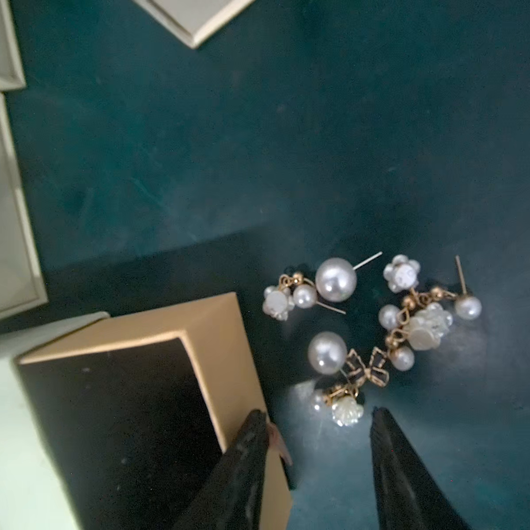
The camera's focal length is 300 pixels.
the earrings at (391, 317) distance along gripper axis (cm): 2.3
Aim at the earrings at (391, 317) image vertical direction: up
the earrings at (391, 317) left-right relation to gripper: right
